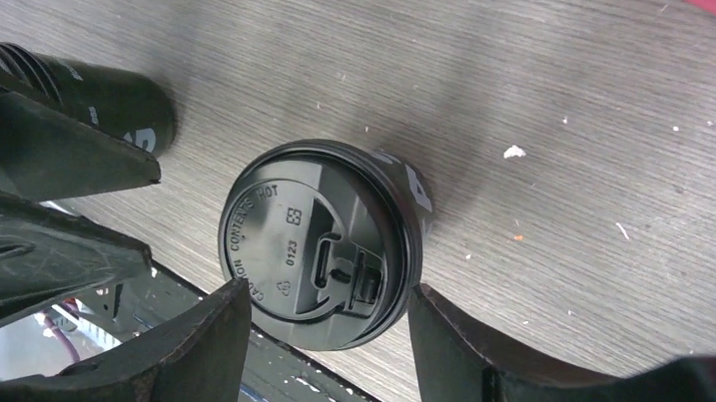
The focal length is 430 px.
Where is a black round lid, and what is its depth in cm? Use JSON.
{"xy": [309, 232], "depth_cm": 16.6}
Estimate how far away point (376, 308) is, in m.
0.158
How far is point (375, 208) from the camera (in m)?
0.153
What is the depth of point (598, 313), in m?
0.227
